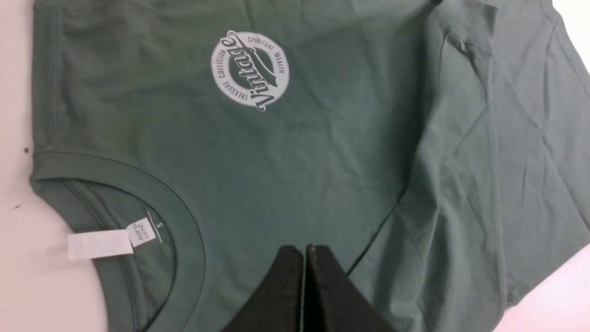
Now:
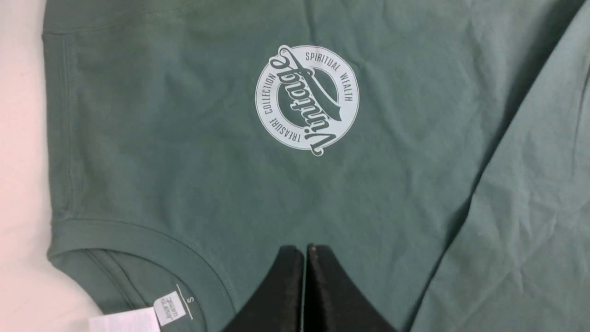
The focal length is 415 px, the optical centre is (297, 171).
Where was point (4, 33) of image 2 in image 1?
out of view
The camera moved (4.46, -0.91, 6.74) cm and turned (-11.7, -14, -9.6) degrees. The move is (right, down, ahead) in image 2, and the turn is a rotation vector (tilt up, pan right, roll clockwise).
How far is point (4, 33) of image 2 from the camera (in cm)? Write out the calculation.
Same point in image 1: out of view, so can't triangulate
Depth ~ 30.5 cm
